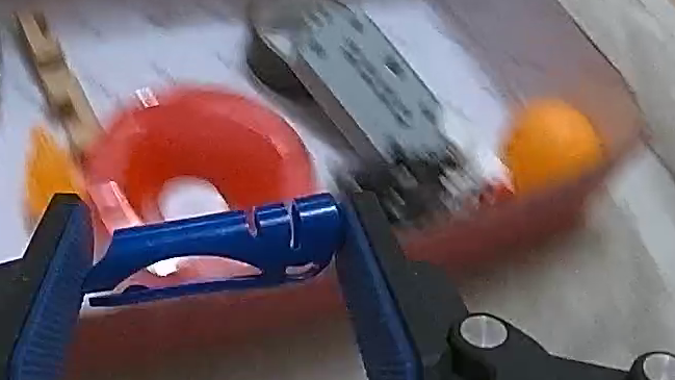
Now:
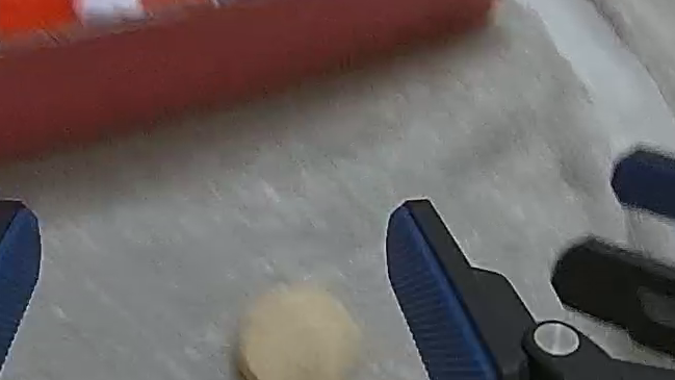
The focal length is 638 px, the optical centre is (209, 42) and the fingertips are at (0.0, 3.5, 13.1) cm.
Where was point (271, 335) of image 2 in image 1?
out of view
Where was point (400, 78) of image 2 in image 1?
[501, 285]
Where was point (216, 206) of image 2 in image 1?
out of view
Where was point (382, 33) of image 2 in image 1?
[490, 246]
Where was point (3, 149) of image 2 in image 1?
[105, 363]
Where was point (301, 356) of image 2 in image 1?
out of view
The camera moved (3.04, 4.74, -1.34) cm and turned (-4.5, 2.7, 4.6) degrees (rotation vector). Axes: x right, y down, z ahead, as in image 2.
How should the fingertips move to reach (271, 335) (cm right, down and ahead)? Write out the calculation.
Same point in image 1: out of view, so can't triangulate
Estimated depth ≈ 14.7 cm
Right of the camera ≈ 1.5 cm
Down from the camera ≈ 7.3 cm
Offset = (right, down, depth) - fingertips = (1.5, 7.3, 14.7) - (0.0, 3.5, 13.1) = (1.5, 3.8, 1.6) cm
If I closed now, would that point be between the fingertips? no
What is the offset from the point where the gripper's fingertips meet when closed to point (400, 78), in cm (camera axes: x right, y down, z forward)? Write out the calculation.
Same point in image 1: (501, 285)
Lens distortion: too large to triangulate
Estimated depth ≈ 21.7 cm
Right of the camera ≈ 6.7 cm
Down from the camera ≈ 1.3 cm
Offset = (right, down, depth) - fingertips = (6.7, 1.3, 21.7) - (0.0, 3.5, 13.1) = (6.7, -2.2, 8.6) cm
If I closed now, would that point be between the fingertips? no
